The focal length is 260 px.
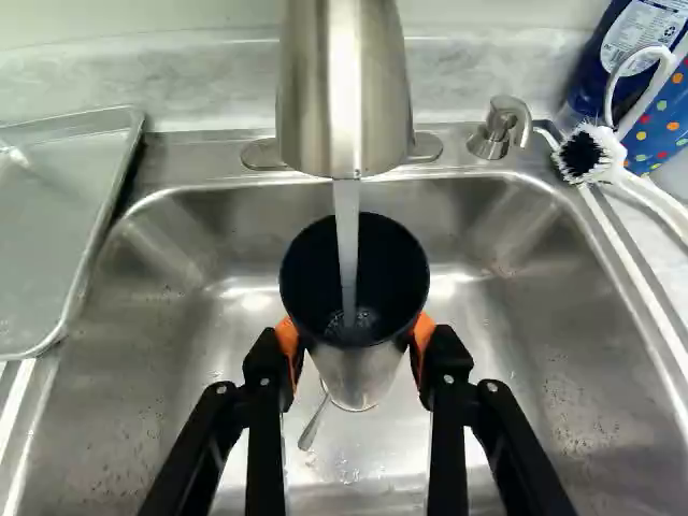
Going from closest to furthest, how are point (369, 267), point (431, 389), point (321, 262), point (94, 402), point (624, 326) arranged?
point (431, 389) → point (321, 262) → point (369, 267) → point (94, 402) → point (624, 326)

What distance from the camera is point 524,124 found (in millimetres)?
255

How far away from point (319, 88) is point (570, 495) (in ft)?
1.582

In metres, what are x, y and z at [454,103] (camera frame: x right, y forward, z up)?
(0.145, 0.367, 0.239)

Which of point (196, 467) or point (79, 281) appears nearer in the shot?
point (196, 467)

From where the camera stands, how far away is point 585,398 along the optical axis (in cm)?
28.9

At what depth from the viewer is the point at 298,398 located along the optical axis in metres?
0.393

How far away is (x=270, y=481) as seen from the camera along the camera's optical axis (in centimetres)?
8.3

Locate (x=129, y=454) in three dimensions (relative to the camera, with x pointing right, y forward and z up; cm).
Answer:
(-23.5, 25.7, -19.4)

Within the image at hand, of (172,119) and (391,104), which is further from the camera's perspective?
(172,119)

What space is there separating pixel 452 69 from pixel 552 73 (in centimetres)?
14.3

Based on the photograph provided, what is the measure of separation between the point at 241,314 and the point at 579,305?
1.575ft

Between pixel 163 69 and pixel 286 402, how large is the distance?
0.406 metres

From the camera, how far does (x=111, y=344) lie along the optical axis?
0.247 m

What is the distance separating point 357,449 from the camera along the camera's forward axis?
364 millimetres

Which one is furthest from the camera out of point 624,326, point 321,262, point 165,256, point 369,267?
point 165,256

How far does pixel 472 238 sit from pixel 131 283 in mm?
461

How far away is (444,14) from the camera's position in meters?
0.300

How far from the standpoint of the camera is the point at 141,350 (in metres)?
0.286

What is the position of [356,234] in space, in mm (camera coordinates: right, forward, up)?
(1, 131, 17)

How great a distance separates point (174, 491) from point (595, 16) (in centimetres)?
58.2

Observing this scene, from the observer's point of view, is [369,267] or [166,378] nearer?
[369,267]

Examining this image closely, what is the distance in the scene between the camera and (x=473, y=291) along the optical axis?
17.80 inches
